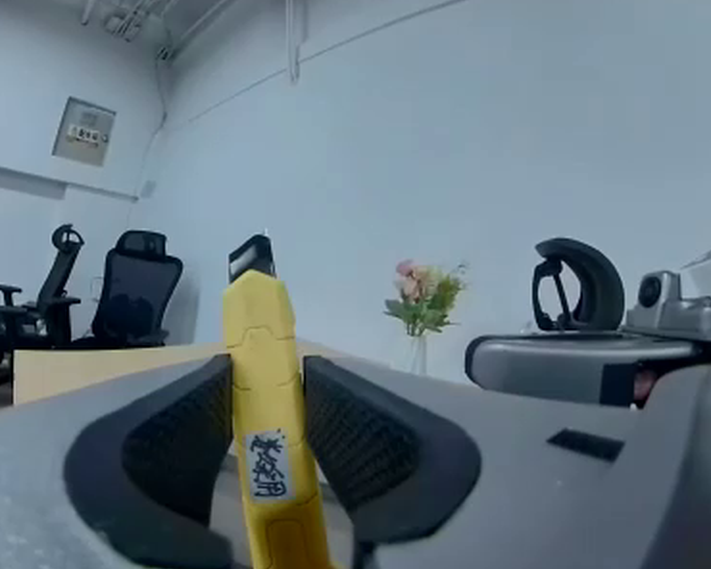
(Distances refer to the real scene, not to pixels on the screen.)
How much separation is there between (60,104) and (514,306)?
3.151m

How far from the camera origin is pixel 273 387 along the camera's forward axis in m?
0.106

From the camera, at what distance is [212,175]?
1599mm

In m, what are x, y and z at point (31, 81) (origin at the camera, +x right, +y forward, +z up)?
(-2.421, 0.940, 1.480)

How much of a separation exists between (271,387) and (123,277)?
6.029ft

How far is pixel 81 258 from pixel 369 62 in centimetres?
265.2

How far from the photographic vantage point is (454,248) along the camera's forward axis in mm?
978

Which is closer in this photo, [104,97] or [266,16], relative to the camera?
[266,16]

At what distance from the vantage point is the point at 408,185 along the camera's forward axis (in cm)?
103.7

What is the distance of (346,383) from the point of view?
0.306 feet

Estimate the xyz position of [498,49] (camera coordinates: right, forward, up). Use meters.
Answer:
(0.575, 0.832, 0.778)

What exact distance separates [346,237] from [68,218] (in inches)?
92.48

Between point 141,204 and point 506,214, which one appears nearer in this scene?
point 506,214

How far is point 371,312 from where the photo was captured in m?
1.117

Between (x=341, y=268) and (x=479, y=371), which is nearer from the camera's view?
(x=479, y=371)

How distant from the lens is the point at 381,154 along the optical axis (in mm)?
1075

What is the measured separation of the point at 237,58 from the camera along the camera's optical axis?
1.497 meters
